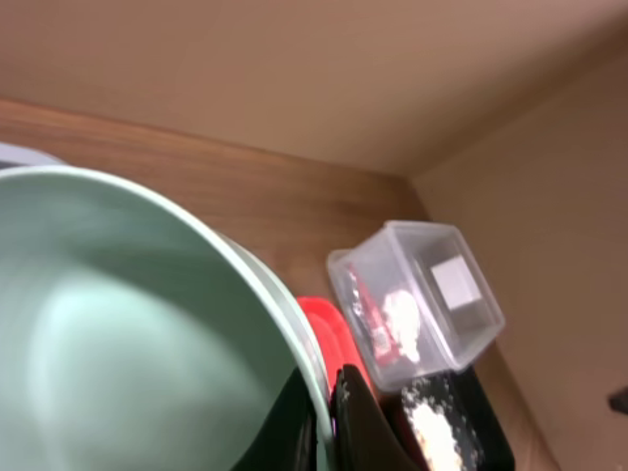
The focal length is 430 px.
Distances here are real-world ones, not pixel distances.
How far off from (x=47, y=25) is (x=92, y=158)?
3.92 inches

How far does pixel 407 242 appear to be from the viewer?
2.079 feet

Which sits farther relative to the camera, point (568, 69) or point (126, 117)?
point (568, 69)

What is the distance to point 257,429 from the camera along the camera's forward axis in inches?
4.69

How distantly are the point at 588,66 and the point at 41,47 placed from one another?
0.882m

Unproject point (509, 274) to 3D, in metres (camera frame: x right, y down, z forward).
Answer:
(0.427, 0.084, 0.909)

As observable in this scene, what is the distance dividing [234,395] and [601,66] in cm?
95.1

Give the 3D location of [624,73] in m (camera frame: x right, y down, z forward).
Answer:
(0.581, -0.302, 0.765)

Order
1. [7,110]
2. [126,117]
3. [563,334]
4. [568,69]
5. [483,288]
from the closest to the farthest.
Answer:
[7,110]
[126,117]
[483,288]
[568,69]
[563,334]

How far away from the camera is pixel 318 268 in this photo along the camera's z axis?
52.6 centimetres

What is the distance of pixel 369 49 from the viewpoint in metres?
0.461

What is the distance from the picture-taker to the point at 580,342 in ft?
2.732

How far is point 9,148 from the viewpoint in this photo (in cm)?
18.9

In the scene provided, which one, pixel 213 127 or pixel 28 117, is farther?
pixel 213 127

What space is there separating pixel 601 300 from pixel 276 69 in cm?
76.8

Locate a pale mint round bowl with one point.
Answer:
[67,327]

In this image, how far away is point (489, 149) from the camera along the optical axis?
917 mm

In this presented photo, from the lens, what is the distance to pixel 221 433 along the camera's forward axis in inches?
4.62
